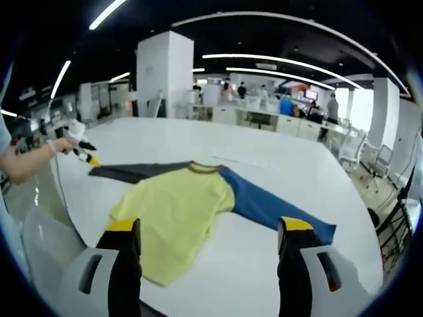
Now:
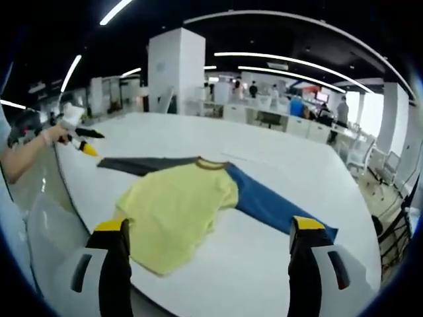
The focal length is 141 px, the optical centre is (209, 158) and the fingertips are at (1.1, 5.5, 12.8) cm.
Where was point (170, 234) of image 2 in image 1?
[167, 242]
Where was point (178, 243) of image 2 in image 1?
[176, 251]
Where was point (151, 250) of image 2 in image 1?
[150, 261]
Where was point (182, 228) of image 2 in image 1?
[178, 235]
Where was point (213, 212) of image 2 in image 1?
[210, 218]
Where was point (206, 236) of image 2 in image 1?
[204, 242]
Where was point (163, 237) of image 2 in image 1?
[161, 246]
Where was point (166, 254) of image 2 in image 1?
[165, 264]
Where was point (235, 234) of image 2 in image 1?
[234, 238]
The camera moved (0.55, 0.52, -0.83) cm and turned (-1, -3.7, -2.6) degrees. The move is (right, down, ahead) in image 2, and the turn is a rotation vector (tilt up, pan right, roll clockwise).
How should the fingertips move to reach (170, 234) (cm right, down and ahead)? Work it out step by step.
In image 1: (167, 242)
Lens distortion: too large to triangulate
Estimated depth ~ 26.3 cm
Right of the camera ~ -8.4 cm
Down from the camera ~ 16.2 cm
From the fingertips = (right, down, depth) - fingertips = (-8.4, 16.2, 26.3) - (1.1, 5.5, 12.8) = (-9.5, 10.7, 13.5) cm
Between the fingers? no
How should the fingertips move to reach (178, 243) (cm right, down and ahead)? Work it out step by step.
In image 1: (176, 251)
Lens distortion: too large to triangulate
Estimated depth ~ 24.3 cm
Right of the camera ~ -6.2 cm
Down from the camera ~ 17.2 cm
From the fingertips = (right, down, depth) - fingertips = (-6.2, 17.2, 24.3) - (1.1, 5.5, 12.8) = (-7.3, 11.7, 11.5) cm
Between the fingers? no
